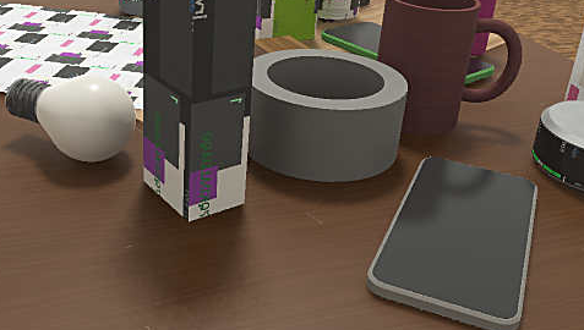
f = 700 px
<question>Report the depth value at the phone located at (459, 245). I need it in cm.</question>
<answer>37.0</answer>
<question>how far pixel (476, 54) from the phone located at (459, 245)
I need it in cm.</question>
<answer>33.9</answer>
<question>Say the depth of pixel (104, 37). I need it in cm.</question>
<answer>62.6</answer>
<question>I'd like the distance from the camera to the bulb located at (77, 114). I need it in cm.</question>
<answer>39.6</answer>
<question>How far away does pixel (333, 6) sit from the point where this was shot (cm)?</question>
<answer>70.7</answer>
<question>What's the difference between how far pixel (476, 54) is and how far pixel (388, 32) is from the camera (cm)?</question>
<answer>17.6</answer>
